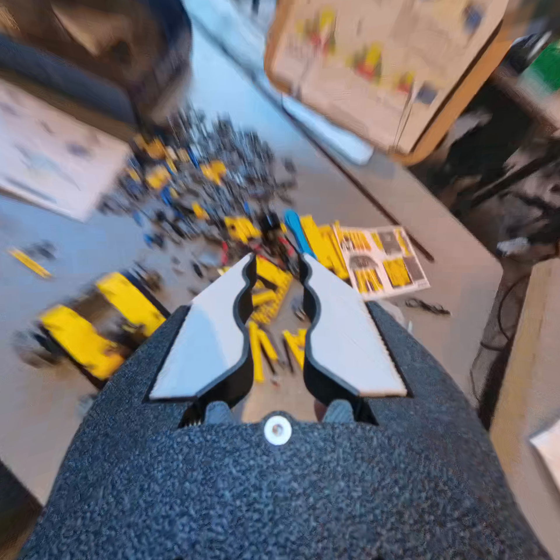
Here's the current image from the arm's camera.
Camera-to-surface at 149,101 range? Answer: 35.3 cm
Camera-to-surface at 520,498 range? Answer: 25.5 cm
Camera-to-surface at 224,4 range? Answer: 55.0 cm
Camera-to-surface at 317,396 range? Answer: 7.5 cm
